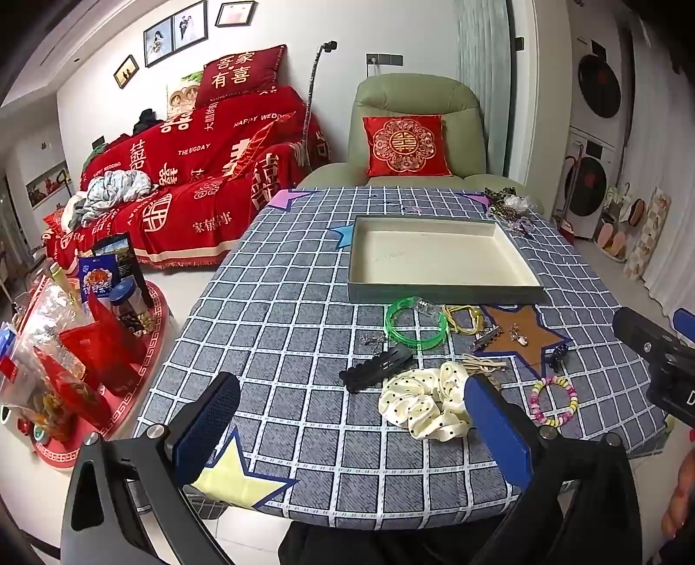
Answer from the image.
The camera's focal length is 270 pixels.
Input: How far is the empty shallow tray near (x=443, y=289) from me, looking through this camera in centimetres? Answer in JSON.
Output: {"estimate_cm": 33.2}
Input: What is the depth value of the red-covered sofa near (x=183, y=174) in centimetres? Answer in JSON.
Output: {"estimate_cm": 150.9}
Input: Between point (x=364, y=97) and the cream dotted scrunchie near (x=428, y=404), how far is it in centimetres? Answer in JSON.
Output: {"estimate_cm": 160.4}
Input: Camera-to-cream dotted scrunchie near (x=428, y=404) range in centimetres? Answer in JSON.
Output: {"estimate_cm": 20.3}
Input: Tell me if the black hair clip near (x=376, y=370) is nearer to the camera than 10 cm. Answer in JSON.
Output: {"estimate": false}
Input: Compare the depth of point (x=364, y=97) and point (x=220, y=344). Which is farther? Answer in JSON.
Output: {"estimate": "point (x=364, y=97)"}
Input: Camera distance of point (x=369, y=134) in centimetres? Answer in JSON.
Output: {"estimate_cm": 118.8}
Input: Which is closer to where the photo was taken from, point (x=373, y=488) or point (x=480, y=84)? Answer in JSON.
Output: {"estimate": "point (x=373, y=488)"}
